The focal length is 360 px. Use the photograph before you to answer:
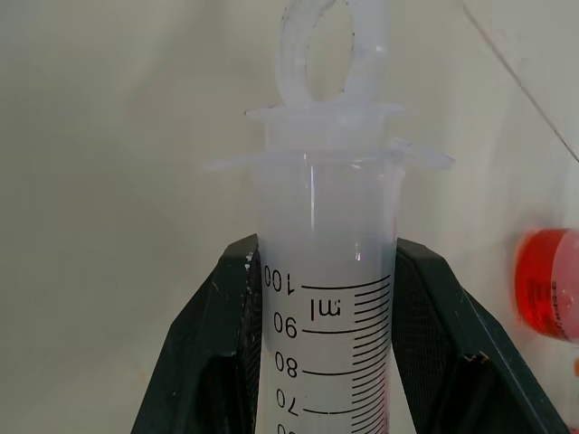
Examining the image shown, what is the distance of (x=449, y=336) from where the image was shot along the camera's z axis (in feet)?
0.201

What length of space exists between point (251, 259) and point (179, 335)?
0.92 inches

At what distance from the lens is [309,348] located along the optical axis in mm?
83

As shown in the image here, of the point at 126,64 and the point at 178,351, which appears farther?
the point at 126,64

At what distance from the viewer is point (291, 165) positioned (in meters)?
0.076

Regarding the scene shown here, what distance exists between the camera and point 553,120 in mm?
220

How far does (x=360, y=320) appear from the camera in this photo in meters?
0.080

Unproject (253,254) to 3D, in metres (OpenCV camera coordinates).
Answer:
(-0.008, 0.008, 0.082)

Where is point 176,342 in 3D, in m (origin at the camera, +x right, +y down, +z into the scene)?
(-0.020, 0.022, 0.062)

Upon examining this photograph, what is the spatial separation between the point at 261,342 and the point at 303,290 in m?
0.019

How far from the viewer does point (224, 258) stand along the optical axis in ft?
0.253

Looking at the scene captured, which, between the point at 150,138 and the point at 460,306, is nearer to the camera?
the point at 460,306

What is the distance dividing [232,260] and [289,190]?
0.065 feet

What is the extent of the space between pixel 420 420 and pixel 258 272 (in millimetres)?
45

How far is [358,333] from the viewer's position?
0.081 meters

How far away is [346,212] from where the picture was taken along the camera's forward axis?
0.248 ft

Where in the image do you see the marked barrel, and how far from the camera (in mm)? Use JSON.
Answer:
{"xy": [330, 307], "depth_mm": 79}

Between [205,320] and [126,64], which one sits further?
[126,64]
